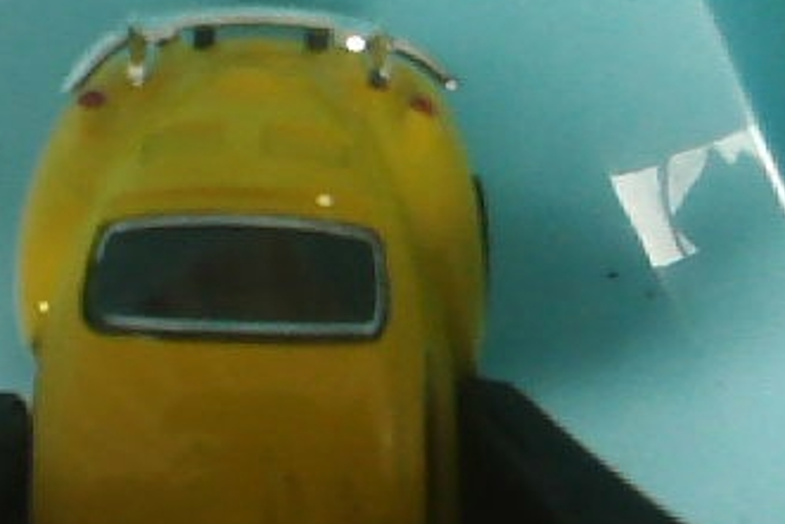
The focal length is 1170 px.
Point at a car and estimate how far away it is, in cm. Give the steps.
Location: (252, 245)
Edges: (34, 411), (454, 411)
Span in the image = 454 - 34 = 420 px
Real span ≈ 3.9 cm
Depth = focal length × real span / span in the image = 1170 × 3.9 / 420 = 10.9 cm
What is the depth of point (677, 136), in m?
0.141
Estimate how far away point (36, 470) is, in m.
0.100
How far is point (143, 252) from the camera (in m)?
0.103
